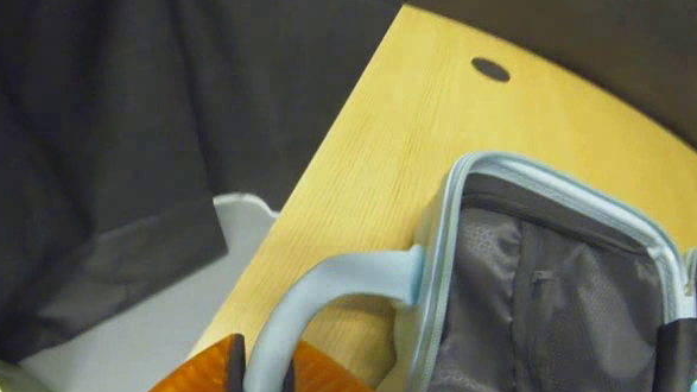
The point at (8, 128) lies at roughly 33.2 centimetres from the camera.
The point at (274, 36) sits 59.0 centimetres from the camera.
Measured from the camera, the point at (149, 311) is 74.8 centimetres away.
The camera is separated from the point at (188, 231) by 78.1 centimetres.
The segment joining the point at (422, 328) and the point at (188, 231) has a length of 74.1 centimetres.
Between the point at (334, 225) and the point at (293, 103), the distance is 52.0 centimetres.
